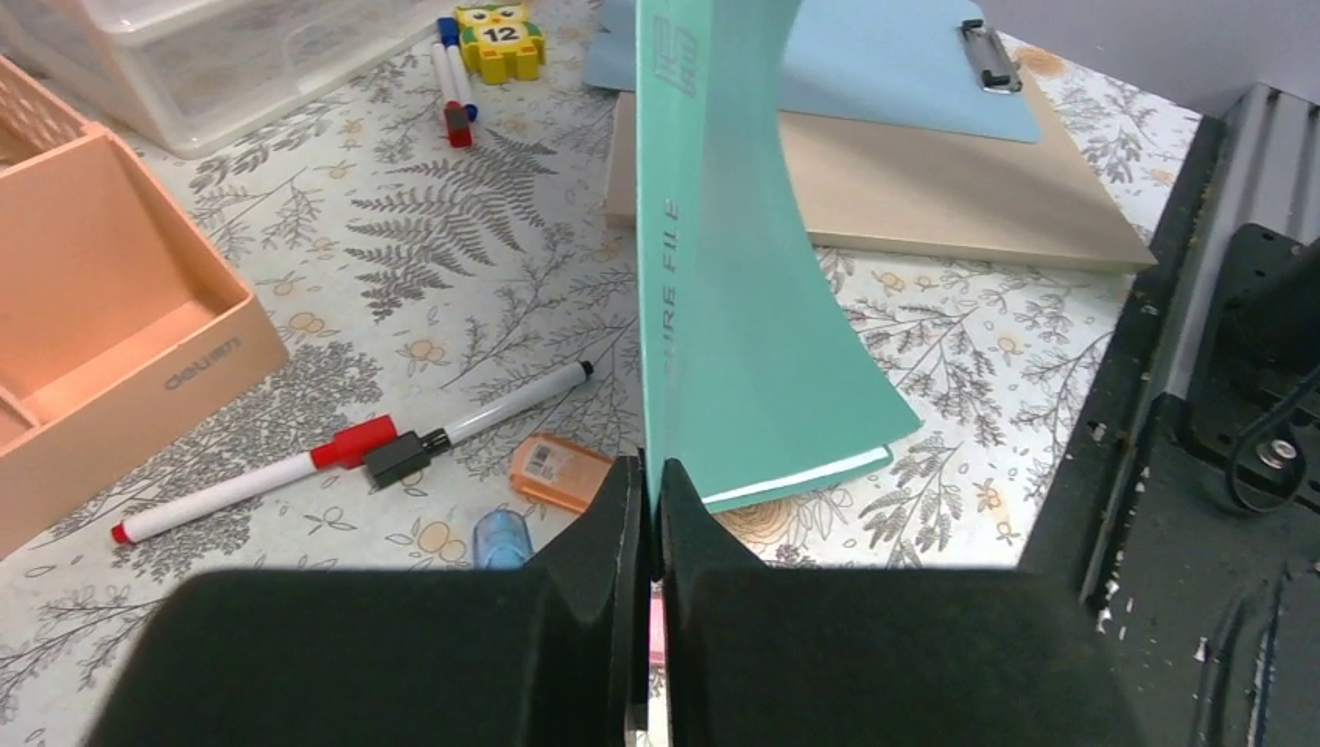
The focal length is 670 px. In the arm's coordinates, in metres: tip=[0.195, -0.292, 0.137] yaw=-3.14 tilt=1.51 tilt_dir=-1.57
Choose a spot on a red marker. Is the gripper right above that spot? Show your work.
Red marker: at (235, 487)
Where the gripper would land: (624, 631)
Error right in the picture ≈ -0.153 m
Error up in the picture ≈ 0.045 m
Picture right, in the arm's axes = (cos(yaw), sin(yaw)) = (cos(-3.14), sin(-3.14)) = (-1.000, -0.002)
Picture up, in the arm's axes = (-sin(yaw), cos(yaw)) = (0.002, -1.000)
Move = error right × picture right + error up × picture up = -0.153 × (-1.000, -0.002) + 0.045 × (0.002, -1.000) = (0.153, -0.045) m
Goal = tip + move = (0.195, -0.292) + (0.153, -0.045) = (0.348, -0.337) m
Distance to move = √(0.153² + (-0.045)²) = 0.159 m
Lined up (within 0.02 m)? 0.159 ≥ 0.02, so no
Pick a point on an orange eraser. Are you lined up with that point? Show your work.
Orange eraser: at (558, 472)
Where the gripper would land: (624, 631)
Error right in the picture ≈ -0.030 m
Error up in the picture ≈ 0.057 m
Picture right, in the arm's axes = (cos(yaw), sin(yaw)) = (cos(-3.14), sin(-3.14)) = (-1.000, -0.002)
Picture up, in the arm's axes = (-sin(yaw), cos(yaw)) = (0.002, -1.000)
Move = error right × picture right + error up × picture up = -0.030 × (-1.000, -0.002) + 0.057 × (0.002, -1.000) = (0.030, -0.057) m
Goal = tip + move = (0.195, -0.292) + (0.030, -0.057) = (0.225, -0.349) m
Distance to move = √(0.030² + (-0.057)²) = 0.064 m
Lined up (within 0.02 m)? 0.064 ≥ 0.02, so no
